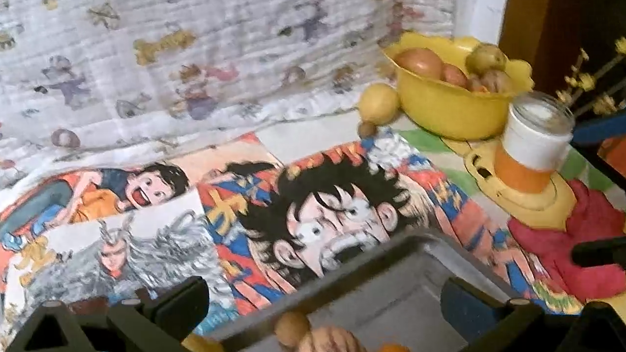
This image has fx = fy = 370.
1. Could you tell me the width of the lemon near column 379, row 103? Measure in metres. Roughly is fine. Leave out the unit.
0.06
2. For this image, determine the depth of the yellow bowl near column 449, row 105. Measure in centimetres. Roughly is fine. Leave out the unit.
42
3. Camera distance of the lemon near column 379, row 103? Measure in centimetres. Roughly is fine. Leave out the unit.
48
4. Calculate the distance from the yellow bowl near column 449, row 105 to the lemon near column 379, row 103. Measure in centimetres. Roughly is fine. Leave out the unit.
10
